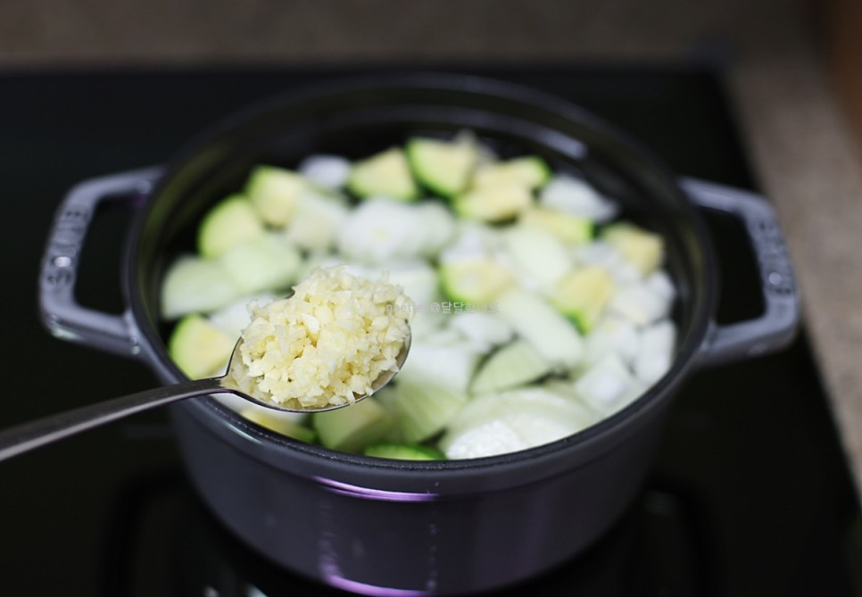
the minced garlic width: 42 millimeters
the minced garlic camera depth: 462 millimeters
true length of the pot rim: 196 millimeters
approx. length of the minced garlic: 64 millimeters
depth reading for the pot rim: 447 millimeters
